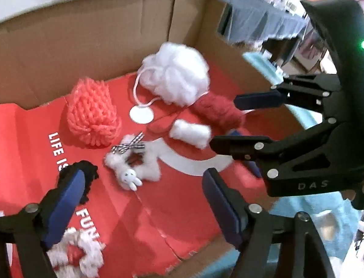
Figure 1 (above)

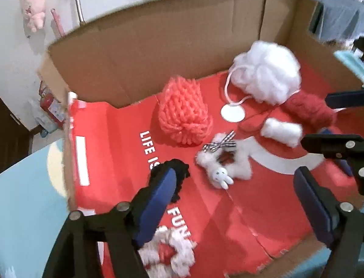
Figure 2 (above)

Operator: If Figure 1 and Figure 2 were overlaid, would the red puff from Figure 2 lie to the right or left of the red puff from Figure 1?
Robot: Right
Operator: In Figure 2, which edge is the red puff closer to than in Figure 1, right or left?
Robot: Right
